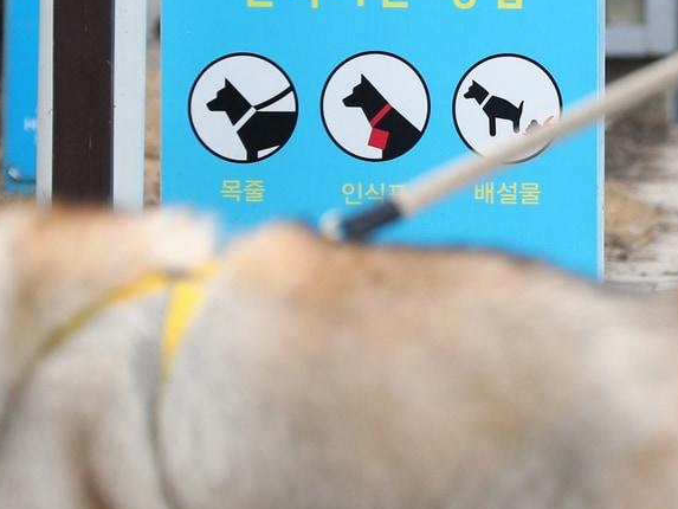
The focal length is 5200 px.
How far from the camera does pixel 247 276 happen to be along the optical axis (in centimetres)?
841

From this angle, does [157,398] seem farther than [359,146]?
No

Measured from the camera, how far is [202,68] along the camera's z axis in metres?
19.1

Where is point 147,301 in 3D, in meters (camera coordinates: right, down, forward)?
(-0.31, 0.07, 8.33)

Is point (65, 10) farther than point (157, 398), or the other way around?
point (65, 10)

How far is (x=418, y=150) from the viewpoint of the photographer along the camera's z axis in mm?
19179

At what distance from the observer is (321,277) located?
838cm

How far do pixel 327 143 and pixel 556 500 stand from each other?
11.2m

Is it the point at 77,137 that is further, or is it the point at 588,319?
the point at 77,137

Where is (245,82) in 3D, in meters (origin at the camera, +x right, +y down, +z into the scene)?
(-0.34, -0.63, 19.14)

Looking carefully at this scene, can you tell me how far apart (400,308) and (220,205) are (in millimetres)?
10943

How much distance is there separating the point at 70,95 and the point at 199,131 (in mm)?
2774

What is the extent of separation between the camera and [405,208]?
9.33 m

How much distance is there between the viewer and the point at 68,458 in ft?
26.6

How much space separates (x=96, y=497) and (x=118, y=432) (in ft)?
0.38

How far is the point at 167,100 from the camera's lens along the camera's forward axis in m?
19.2

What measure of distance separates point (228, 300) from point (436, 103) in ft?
35.8

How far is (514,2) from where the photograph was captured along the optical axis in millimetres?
19171

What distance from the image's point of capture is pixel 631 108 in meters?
33.6

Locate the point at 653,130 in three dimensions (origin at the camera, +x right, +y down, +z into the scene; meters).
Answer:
(1.99, -0.78, 32.97)

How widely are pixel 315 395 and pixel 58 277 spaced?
555mm
